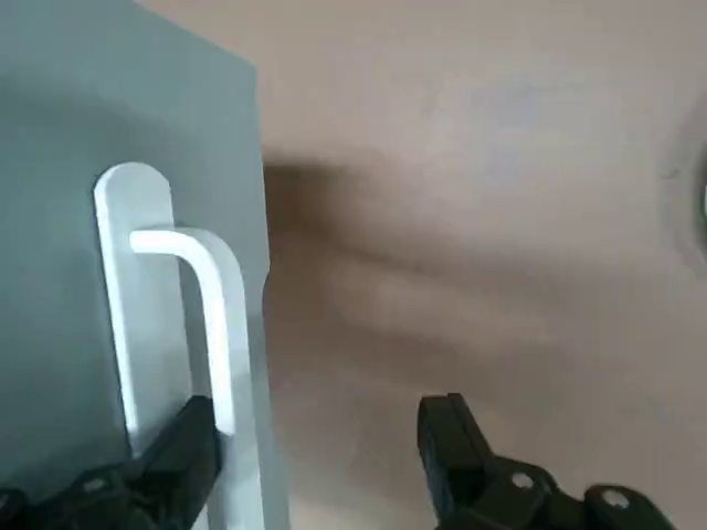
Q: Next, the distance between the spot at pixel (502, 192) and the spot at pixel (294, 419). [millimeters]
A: 294 millimeters
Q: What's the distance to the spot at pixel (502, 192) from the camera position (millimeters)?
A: 336 millimeters
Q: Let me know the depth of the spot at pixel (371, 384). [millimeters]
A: 401 millimeters
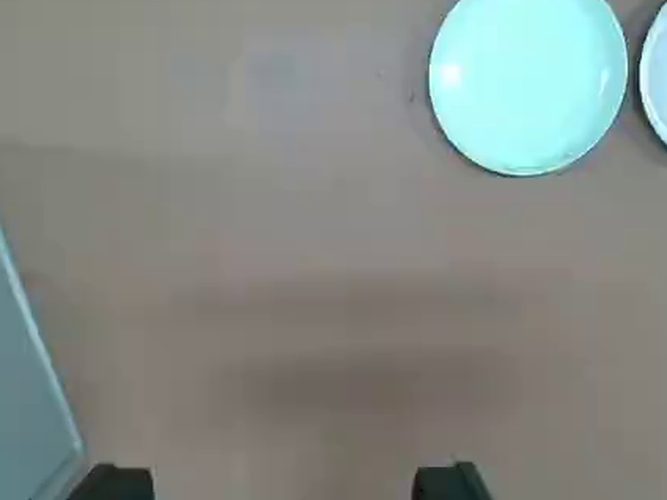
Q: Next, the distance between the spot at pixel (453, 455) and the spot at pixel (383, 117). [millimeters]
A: 361 millimeters
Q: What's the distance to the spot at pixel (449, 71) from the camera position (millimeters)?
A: 588 millimeters
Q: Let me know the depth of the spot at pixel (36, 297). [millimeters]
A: 611 millimeters
